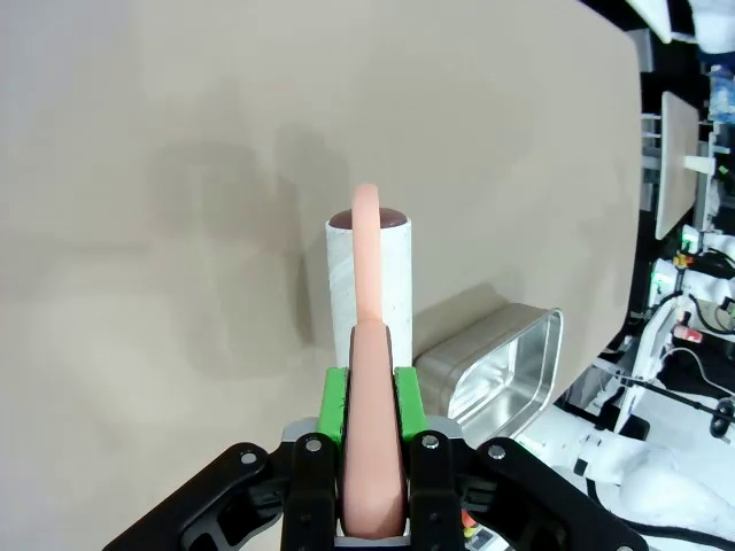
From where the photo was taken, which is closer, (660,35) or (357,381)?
(357,381)

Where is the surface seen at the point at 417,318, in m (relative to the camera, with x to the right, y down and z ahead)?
(0.041, 0.030, 0.333)

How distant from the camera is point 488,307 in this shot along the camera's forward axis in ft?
1.307

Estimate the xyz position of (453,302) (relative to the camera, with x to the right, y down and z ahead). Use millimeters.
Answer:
(75, 18, 359)

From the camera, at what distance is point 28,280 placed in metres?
0.154

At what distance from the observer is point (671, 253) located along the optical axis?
157.7cm

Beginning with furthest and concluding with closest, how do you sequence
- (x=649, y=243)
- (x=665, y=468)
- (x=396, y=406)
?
(x=649, y=243) > (x=665, y=468) > (x=396, y=406)

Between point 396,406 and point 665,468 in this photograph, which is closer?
point 396,406

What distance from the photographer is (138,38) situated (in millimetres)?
160

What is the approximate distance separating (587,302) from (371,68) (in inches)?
20.06

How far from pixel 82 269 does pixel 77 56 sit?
0.105 meters

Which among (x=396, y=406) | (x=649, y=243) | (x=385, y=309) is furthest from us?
(x=649, y=243)

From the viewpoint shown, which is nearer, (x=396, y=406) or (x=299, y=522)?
(x=299, y=522)

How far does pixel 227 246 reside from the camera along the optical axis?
0.221 meters

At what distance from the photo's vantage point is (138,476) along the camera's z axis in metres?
0.210

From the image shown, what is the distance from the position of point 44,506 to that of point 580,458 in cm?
86.3

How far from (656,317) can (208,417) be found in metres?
2.021

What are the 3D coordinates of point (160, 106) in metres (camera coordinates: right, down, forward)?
(-0.103, -0.088, 0.178)

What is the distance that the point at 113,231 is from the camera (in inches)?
7.03

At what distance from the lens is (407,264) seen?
200 millimetres

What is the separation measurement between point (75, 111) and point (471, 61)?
0.957 feet

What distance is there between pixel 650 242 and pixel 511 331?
147.3 centimetres

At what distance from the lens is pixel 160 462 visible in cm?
21.8
